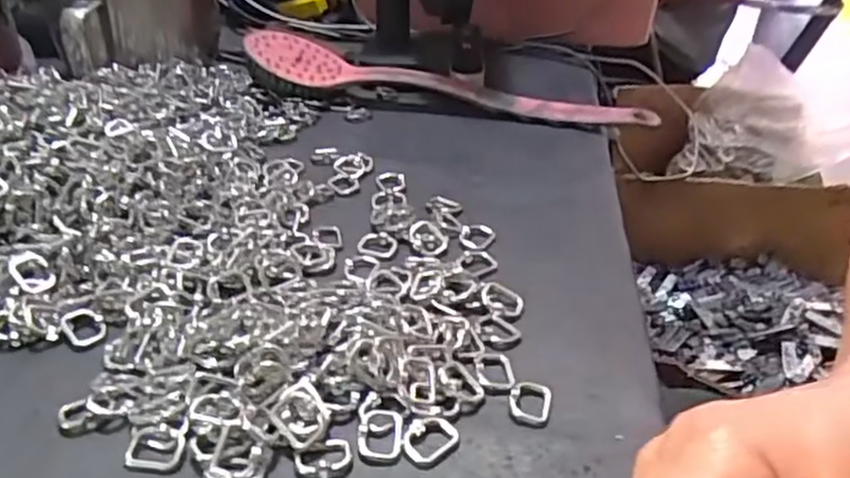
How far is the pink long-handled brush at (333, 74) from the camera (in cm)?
58.1
